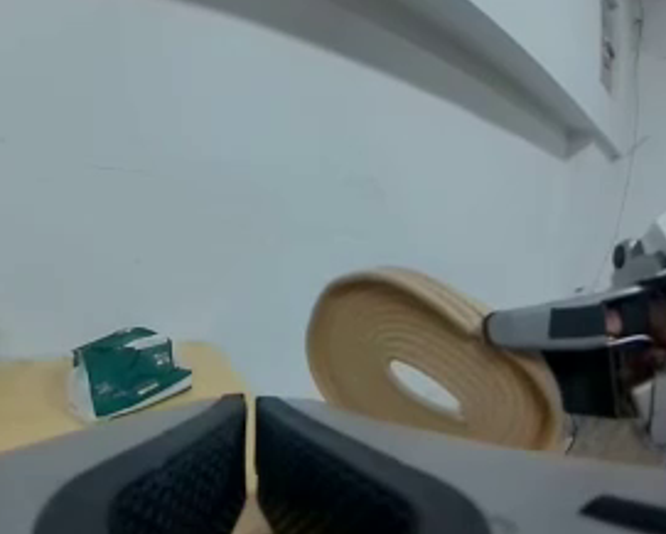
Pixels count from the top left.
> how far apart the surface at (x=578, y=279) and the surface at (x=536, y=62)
About 1.747 m, straight-line.
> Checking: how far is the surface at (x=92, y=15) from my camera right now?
Approximately 0.376 m.
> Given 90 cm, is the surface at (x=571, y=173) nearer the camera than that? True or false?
false
